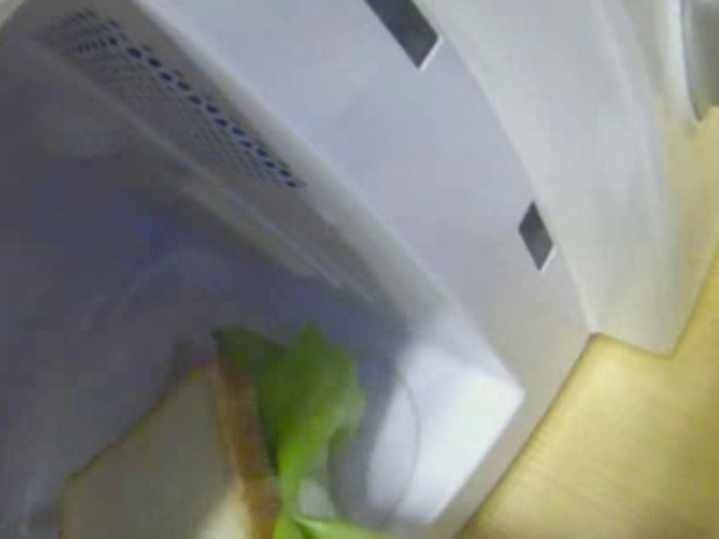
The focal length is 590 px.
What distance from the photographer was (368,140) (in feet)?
0.321

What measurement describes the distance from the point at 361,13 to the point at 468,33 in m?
0.026

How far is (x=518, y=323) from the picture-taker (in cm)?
16.0

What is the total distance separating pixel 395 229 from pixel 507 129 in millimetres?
40

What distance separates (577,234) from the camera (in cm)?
15.7

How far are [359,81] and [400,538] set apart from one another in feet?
0.510

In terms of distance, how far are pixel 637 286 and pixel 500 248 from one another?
0.230 ft

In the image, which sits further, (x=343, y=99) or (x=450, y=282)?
(x=450, y=282)

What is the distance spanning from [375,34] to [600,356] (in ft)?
0.610

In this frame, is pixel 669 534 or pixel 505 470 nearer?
pixel 669 534

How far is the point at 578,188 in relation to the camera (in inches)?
5.48

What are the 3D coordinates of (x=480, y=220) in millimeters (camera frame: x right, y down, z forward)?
(28, -13, 129)

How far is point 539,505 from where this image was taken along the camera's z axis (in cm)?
19.9

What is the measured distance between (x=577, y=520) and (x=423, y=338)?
0.102 metres

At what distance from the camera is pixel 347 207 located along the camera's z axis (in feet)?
0.362

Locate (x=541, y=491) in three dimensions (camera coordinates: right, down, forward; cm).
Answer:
(7.7, 9.4, 20.2)

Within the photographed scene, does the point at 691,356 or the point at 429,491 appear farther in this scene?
the point at 691,356

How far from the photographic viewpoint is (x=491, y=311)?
147 millimetres

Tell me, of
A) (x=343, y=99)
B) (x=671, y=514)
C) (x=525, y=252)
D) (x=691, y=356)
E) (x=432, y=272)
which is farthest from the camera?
(x=691, y=356)

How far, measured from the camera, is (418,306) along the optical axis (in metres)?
0.155

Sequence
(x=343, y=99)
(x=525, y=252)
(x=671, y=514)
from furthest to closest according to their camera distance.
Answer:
1. (x=671, y=514)
2. (x=525, y=252)
3. (x=343, y=99)

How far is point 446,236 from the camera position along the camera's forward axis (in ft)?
0.402

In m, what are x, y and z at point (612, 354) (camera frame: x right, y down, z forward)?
(0.109, 0.036, 0.222)
